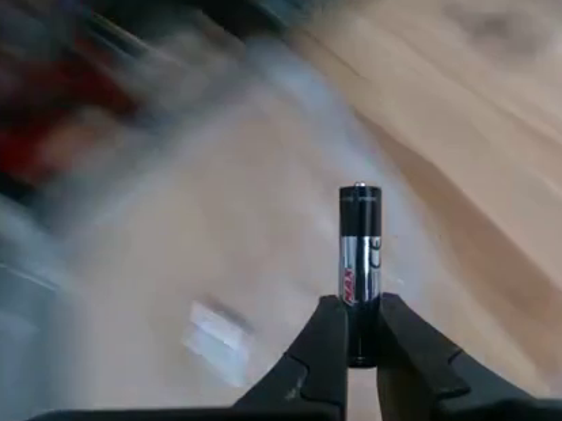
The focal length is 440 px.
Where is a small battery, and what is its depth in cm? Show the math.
Position in the image: (360, 197)
Edges: (360, 182), (360, 367)
Span in pixels = 367 - 182 = 185 px
True span: about 4.0 cm
Depth = focal length * true span / span in pixels = 440 * 4.0 / 185 = 9.5 cm
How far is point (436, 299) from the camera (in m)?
0.303
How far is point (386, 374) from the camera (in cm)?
7.9
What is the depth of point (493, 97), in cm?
36.2
